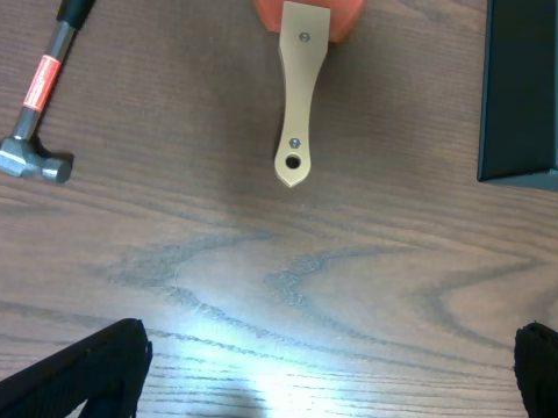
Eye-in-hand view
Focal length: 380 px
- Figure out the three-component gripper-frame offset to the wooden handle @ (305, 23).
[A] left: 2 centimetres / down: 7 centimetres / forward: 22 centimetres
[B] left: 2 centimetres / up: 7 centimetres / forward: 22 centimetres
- [B]
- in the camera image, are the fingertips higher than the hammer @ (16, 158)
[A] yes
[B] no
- [B]
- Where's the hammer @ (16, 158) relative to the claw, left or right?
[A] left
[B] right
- [A]
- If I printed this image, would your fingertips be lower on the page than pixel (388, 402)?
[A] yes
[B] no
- [B]
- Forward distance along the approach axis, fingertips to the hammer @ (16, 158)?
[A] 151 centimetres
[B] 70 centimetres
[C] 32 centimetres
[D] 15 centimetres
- [D]
